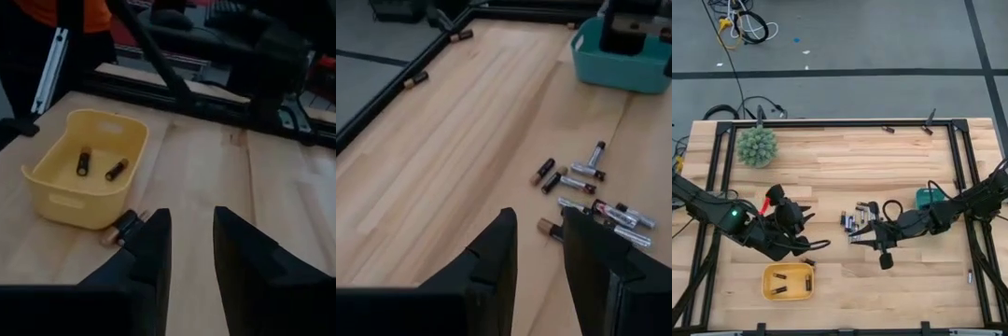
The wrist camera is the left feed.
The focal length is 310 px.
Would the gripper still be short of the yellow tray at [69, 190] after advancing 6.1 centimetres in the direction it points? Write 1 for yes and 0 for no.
1

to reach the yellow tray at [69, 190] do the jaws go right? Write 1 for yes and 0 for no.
0

